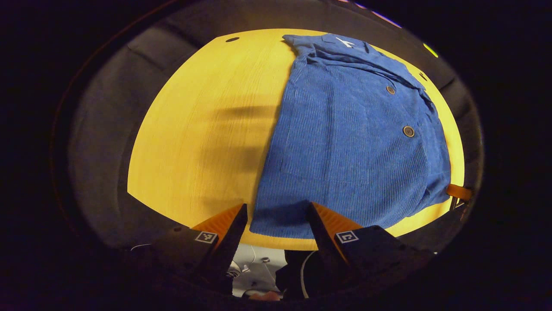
Operator: For this image, is the yellow wooden table at (194, 129) less than 480 mm away from the camera?
Robot: Yes.
Operator: Where in the image can you see a blue garment?
Robot: (349, 142)
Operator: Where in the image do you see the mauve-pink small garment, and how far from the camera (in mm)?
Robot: Not visible.
Operator: Compute the depth of the spot at pixel (313, 196) in camera coordinates.
Robot: About 158 mm.
